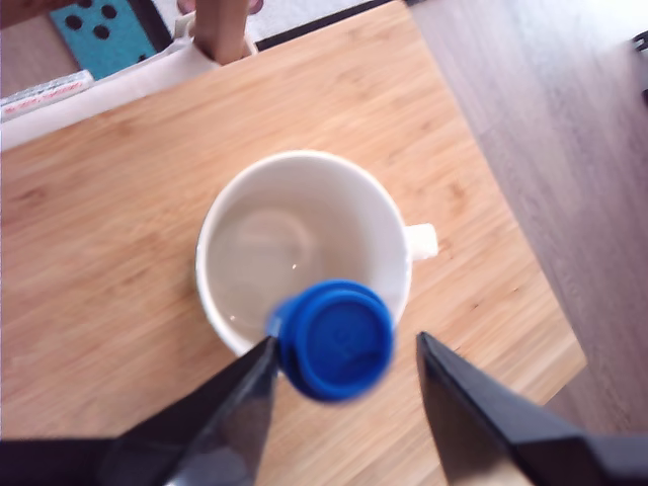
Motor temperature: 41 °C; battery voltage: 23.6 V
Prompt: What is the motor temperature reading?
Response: The motor temperature is 41 °C.

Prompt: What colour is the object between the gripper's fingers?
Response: The object between the fingers is blue.

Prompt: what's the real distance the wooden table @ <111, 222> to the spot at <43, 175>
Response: approx 0.034m

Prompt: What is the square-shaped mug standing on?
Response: The mug is round, and it stands on a wooden surface.

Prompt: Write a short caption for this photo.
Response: Gripper holding an object over a mug

